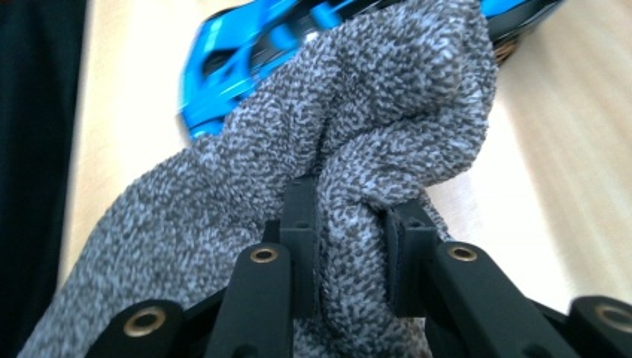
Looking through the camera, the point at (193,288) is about 8.6 cm away.
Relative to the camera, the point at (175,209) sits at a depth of 9.3 cm.
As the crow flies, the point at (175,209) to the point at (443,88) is 7.7 cm.
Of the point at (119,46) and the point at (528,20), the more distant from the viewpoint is the point at (119,46).
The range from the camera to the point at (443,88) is 7.1 cm.
